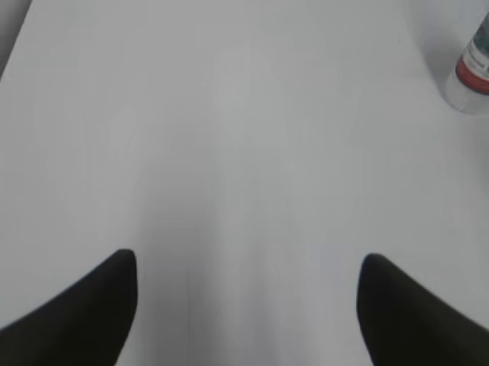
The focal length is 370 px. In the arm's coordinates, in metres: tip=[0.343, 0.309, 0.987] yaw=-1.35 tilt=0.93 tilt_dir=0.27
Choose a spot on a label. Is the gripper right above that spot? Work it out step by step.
Label: at (472, 66)
Spot straight below the gripper: (263, 348)
Error right in the picture ≈ 0.169 m
Error up in the picture ≈ 0.198 m
Picture right, in the arm's axes = (cos(yaw), sin(yaw)) = (cos(-1.35), sin(-1.35)) = (0.219, -0.976)
Picture up, in the arm's axes = (-sin(yaw), cos(yaw)) = (0.976, 0.219)
Move = error right × picture right + error up × picture up = 0.169 × (0.219, -0.976) + 0.198 × (0.976, 0.219) = (0.230, -0.122) m
Goal = tip + move = (0.343, 0.309) + (0.230, -0.122) = (0.573, 0.187) m
Length of the move = √(0.230² + (-0.122)²) = 0.260 m
Lined up (within 0.02 m)? 0.260 ≥ 0.02, so no
